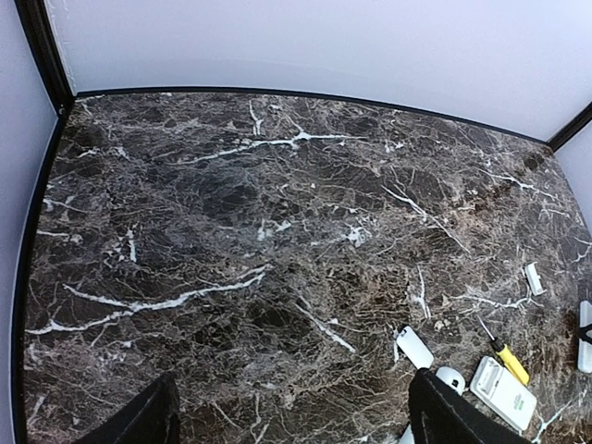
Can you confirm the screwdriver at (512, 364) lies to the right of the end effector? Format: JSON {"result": true}
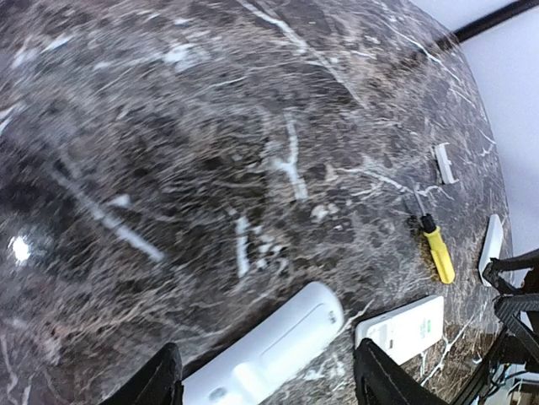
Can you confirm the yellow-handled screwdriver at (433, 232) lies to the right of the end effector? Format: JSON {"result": true}
